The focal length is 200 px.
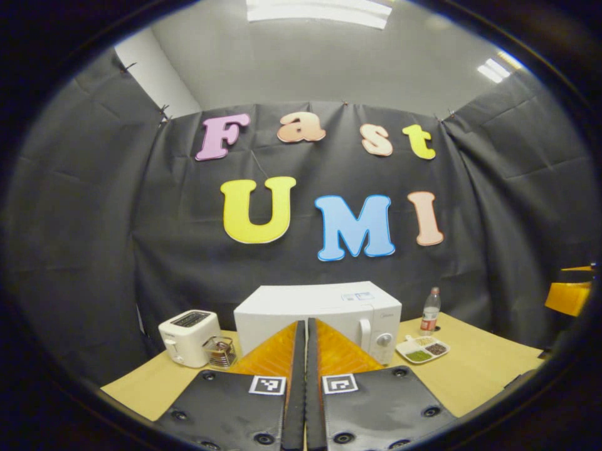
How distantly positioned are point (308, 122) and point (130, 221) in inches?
44.38

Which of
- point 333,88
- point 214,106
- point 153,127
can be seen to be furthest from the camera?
point 214,106

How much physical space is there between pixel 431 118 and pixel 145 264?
2098 millimetres

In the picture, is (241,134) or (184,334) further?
(241,134)

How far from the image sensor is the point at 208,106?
7.227ft

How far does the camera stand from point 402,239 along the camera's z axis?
87.4cm

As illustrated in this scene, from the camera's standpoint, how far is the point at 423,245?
0.862 meters

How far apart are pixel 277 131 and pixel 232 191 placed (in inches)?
17.64

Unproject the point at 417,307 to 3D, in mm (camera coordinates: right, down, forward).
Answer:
(572, 451, 783)

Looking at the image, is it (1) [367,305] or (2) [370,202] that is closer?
(1) [367,305]

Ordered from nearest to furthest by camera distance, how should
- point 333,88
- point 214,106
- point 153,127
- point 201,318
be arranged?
point 201,318 → point 153,127 → point 333,88 → point 214,106

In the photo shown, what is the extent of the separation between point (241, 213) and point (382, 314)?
2.320 feet

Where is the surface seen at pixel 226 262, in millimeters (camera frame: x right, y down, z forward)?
(-326, 181, 823)

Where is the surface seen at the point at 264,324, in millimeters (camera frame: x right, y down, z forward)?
(-93, 283, 445)

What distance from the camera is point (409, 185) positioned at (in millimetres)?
943

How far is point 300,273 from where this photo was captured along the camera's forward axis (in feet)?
2.761

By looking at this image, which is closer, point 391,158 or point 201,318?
point 201,318

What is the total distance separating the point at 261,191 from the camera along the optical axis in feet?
2.927

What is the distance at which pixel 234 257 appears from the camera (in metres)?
0.828

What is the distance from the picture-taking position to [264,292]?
65.3 cm

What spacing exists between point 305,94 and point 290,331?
266.7 cm

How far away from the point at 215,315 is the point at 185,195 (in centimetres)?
64.6

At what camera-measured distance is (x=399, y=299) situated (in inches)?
31.54
